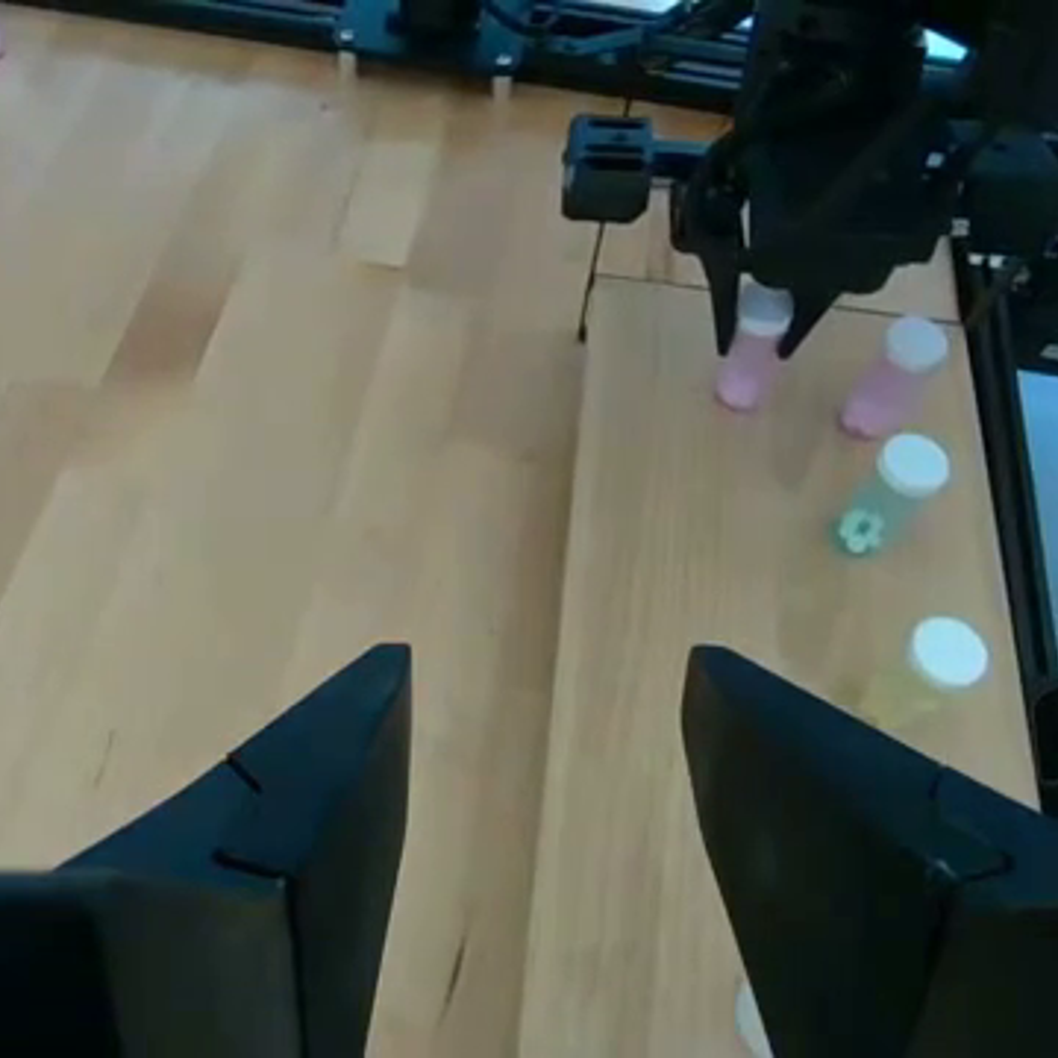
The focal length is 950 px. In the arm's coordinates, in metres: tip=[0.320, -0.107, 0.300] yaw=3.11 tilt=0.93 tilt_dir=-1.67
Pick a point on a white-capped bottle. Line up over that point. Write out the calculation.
White-capped bottle: at (947, 656)
Going straight down, the gripper lands at: (416, 1022)
Gap right in the picture ≈ 0.180 m
Gap up in the picture ≈ 0.106 m
Picture right, in the arm's axes = (cos(yaw), sin(yaw)) = (cos(3.11), sin(3.11)) = (-1.000, 0.032)
Picture up, in the arm's axes = (-sin(yaw), cos(yaw)) = (-0.032, -1.000)
Move = gap right × picture right + gap up × picture up = 0.180 × (-1.000, 0.032) + 0.106 × (-0.032, -1.000) = (-0.183, -0.100) m
New position = tip + move = (0.320, -0.107) + (-0.183, -0.100) = (0.137, -0.207) m
Distance to move = √((-0.183)² + (-0.100)²) = 0.209 m
Already lined up (within 0.02 m)? 0.209 ≥ 0.02, so no
